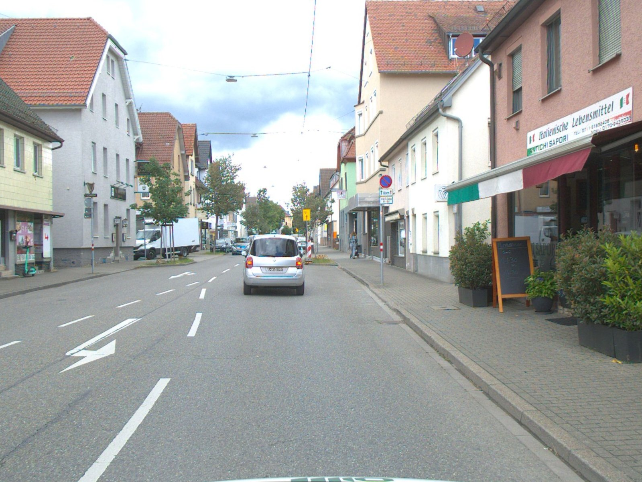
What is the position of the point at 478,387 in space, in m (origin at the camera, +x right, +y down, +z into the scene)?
(1.64, 1.45, 6.80)

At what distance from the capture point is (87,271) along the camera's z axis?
3088 cm

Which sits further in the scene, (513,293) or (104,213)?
(104,213)

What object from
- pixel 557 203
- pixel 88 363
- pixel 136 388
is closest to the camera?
pixel 136 388

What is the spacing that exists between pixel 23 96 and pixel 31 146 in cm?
766

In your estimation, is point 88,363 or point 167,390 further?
point 88,363

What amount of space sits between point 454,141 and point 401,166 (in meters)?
10.00

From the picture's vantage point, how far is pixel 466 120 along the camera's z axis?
1974 cm

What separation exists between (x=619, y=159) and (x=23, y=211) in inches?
857

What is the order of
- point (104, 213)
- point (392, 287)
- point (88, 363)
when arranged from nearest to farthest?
point (88, 363), point (392, 287), point (104, 213)

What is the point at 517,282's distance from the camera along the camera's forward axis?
12.5 metres

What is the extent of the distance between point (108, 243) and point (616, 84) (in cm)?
3275

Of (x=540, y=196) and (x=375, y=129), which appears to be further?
(x=375, y=129)

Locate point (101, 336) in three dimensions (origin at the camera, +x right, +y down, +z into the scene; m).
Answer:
(-3.38, 1.40, 9.94)

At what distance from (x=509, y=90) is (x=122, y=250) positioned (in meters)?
32.0

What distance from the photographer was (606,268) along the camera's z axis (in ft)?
24.7

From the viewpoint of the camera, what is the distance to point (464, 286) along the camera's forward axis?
46.1 ft

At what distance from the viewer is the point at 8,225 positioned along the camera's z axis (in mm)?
24734

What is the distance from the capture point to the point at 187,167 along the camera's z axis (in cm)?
6509

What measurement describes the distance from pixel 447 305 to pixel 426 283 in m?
6.00

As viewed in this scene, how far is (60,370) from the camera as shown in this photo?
741 centimetres

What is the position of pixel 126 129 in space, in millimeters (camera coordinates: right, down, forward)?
(-12754, -6923, 42188)

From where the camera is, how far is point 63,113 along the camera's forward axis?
109 ft
